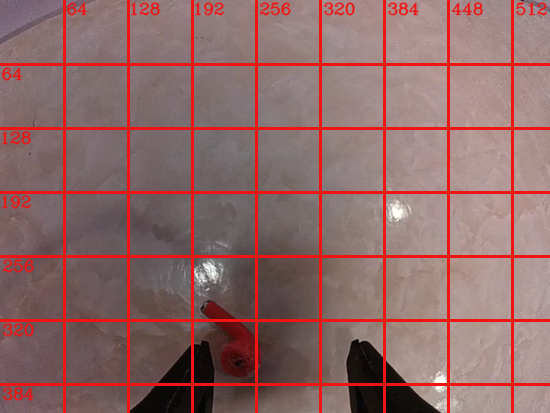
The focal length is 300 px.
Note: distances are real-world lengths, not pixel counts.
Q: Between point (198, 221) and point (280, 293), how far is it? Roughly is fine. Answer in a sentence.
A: As the crow flies, point (280, 293) to point (198, 221) is 45 mm.
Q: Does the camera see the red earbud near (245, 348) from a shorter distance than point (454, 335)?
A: Yes
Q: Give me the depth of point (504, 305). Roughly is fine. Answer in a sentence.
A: Point (504, 305) appears at a camera distance of 131 mm.
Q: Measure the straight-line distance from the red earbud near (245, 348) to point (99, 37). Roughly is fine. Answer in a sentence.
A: A string stretched from the red earbud near (245, 348) to point (99, 37) would measure 186 mm.
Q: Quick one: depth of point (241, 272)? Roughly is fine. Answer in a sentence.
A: In camera coordinates, point (241, 272) has a depth of 121 mm.
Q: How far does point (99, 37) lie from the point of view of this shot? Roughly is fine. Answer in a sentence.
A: The camera is separated from point (99, 37) by 142 mm.
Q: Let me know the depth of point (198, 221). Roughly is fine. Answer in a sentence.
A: From the viewpoint of this photo, point (198, 221) is 124 mm away.
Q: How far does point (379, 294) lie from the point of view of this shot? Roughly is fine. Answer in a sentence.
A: The range from the camera to point (379, 294) is 125 mm.
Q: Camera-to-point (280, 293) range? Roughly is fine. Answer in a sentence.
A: Point (280, 293) appears at a camera distance of 121 mm.
